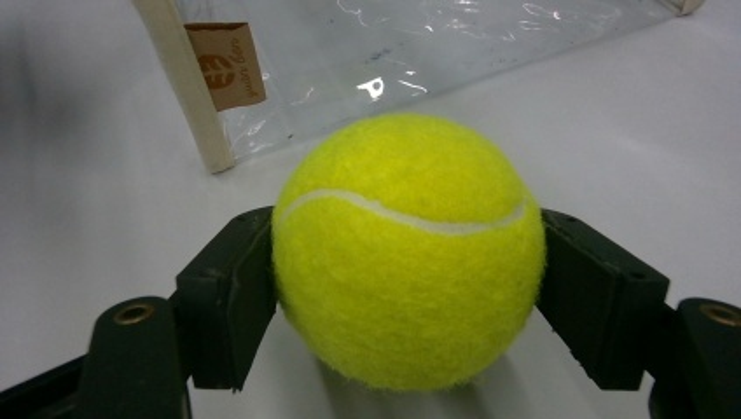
What is the distance between the camera and the small brown tag? Answer in centimetres. Round it. Format: JSON
=> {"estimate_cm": 12}
How broad is the small brown tag? Answer in centimetres. Round it. Format: JSON
=> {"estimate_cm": 2}
